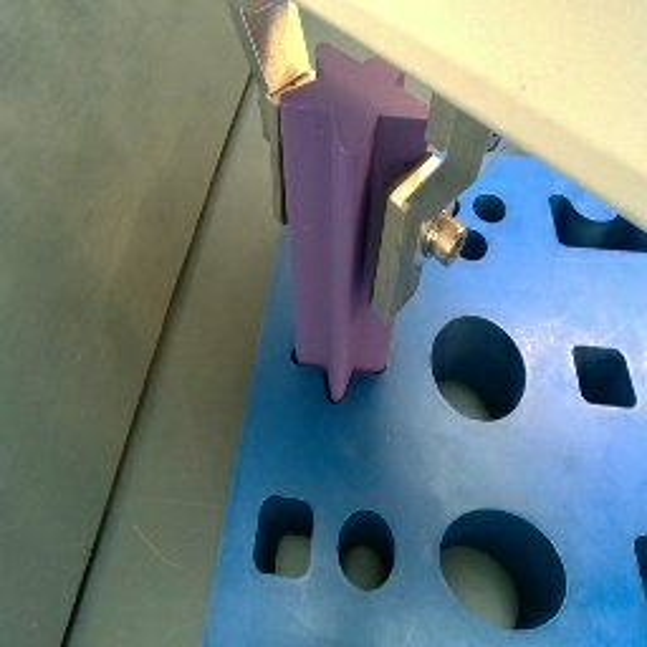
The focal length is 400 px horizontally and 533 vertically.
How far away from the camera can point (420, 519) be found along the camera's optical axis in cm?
15.8

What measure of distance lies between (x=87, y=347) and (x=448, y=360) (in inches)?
8.01

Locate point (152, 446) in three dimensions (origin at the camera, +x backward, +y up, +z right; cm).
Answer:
(-23.3, -5.3, -9.6)

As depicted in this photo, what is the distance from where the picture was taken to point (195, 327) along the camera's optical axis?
0.268 m

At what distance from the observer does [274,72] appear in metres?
0.125

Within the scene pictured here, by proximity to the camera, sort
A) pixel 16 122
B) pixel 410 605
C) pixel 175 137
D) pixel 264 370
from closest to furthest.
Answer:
pixel 410 605 < pixel 264 370 < pixel 16 122 < pixel 175 137

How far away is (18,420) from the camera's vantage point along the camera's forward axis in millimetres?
194

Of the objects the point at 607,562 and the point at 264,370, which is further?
the point at 264,370

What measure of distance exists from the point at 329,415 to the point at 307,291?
0.045 meters

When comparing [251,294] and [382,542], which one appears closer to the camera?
[382,542]

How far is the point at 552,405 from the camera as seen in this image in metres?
0.177

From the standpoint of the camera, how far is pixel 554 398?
178 millimetres

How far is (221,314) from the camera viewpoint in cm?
27.2

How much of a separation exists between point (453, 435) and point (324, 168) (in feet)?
0.344

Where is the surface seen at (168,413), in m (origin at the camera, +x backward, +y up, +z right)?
(-0.242, -0.040, -0.090)

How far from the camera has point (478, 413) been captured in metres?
0.213

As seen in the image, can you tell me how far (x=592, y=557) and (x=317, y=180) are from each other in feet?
0.477

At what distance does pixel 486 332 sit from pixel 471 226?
0.052 metres

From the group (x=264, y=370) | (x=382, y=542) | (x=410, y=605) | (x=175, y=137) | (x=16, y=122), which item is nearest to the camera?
(x=410, y=605)

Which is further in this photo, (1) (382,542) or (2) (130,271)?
(2) (130,271)

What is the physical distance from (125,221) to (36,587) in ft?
0.536

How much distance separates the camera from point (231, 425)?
0.773 feet

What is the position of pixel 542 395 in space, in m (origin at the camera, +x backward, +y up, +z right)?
(-0.179, -0.024, 0.103)
